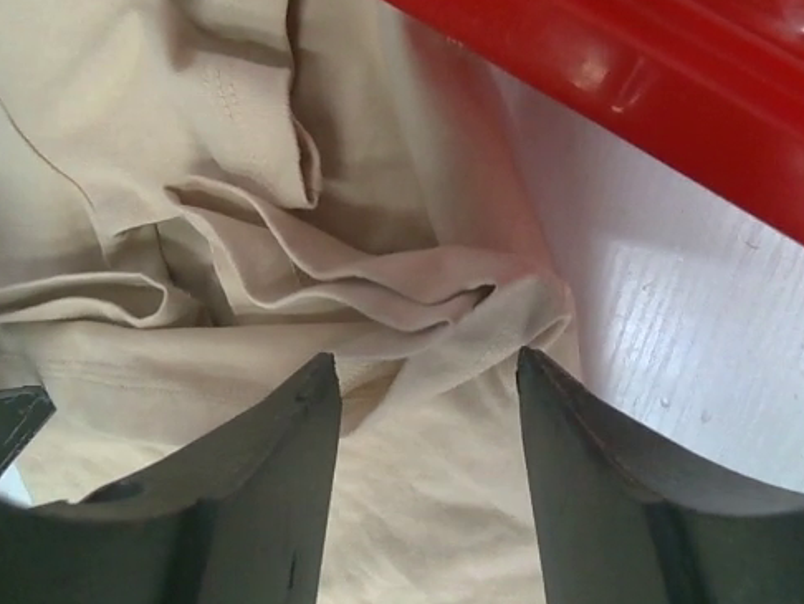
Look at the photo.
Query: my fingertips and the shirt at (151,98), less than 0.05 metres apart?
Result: No
